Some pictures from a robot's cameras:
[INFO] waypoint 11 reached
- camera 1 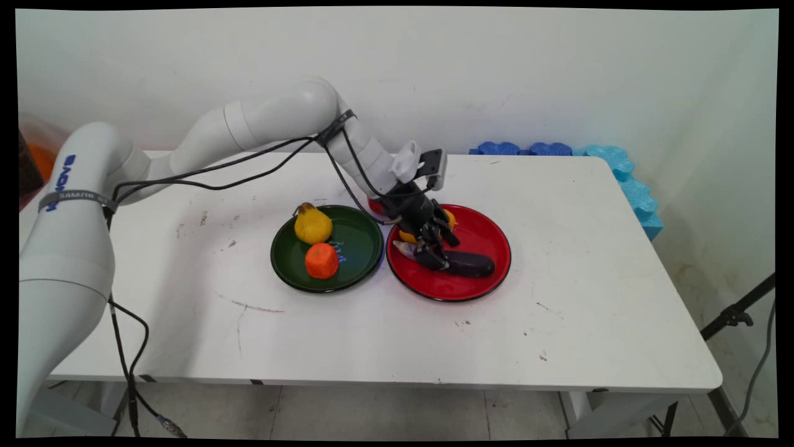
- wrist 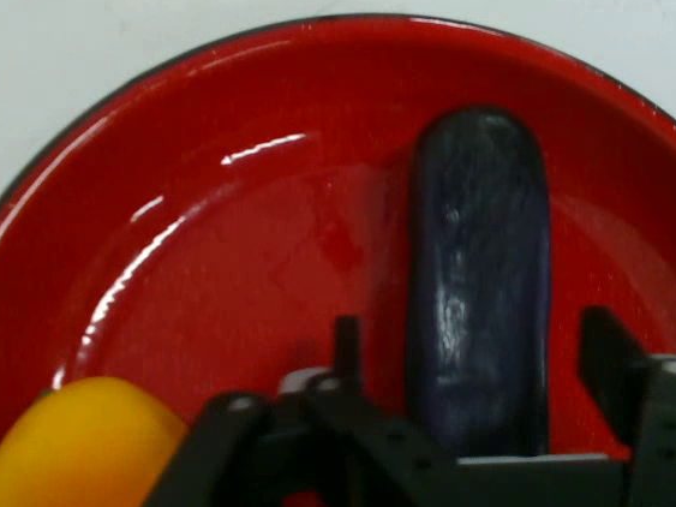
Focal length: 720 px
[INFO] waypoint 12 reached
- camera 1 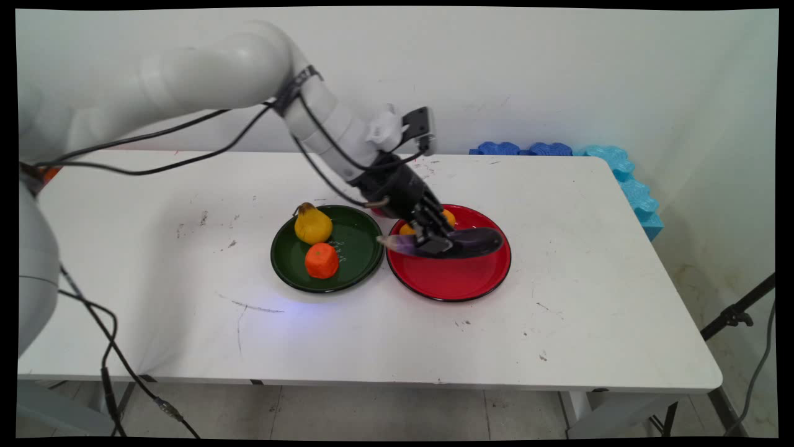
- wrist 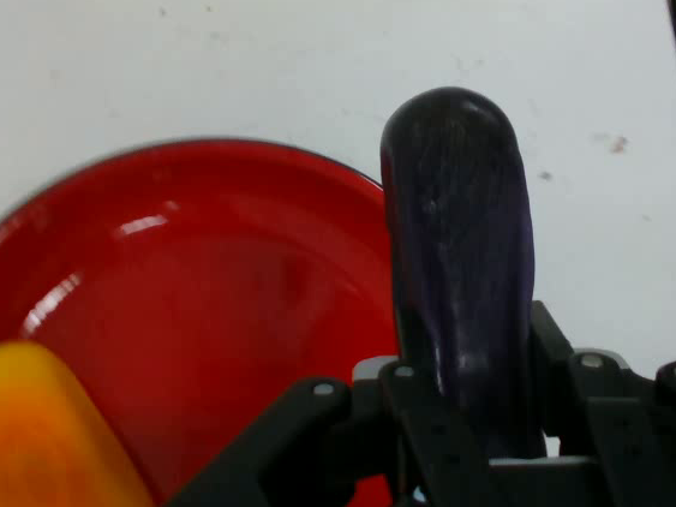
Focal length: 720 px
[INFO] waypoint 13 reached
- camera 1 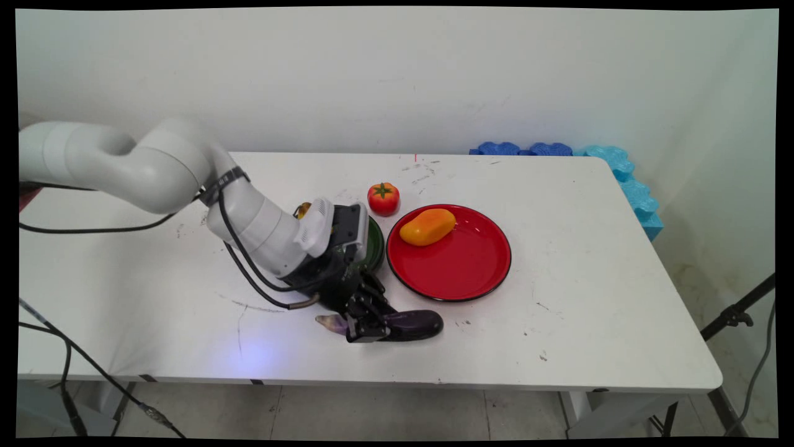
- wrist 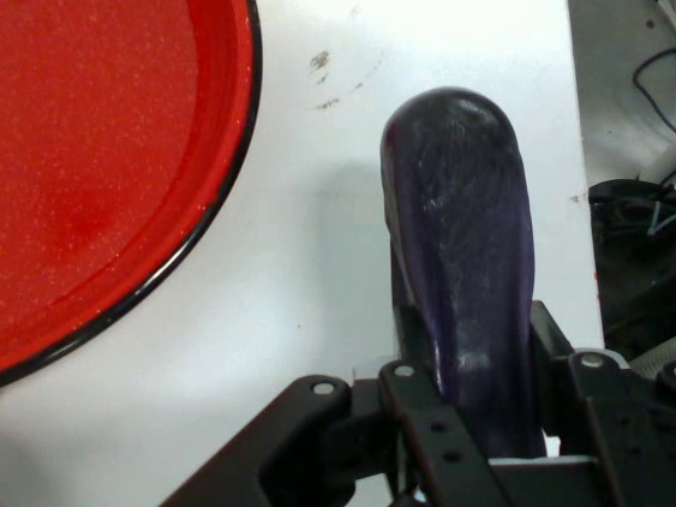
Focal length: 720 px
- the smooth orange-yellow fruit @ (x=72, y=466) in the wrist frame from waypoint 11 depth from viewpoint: 6.3 inches
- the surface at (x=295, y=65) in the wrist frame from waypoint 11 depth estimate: 8.4 inches
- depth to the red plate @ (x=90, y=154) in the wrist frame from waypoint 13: 10.1 inches
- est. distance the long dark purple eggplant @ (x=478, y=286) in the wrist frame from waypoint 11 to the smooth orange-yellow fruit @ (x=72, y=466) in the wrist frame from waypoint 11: 4.0 inches
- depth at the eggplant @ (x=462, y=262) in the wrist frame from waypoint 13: 6.9 inches
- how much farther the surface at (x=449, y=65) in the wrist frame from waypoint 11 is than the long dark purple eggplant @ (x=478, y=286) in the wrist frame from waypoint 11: 1.3 inches
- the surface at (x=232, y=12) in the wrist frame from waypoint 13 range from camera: 9.6 inches
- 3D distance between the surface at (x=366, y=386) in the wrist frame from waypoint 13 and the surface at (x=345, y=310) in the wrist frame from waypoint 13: 3.6 inches
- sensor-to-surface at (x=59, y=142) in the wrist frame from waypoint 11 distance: 7.6 inches
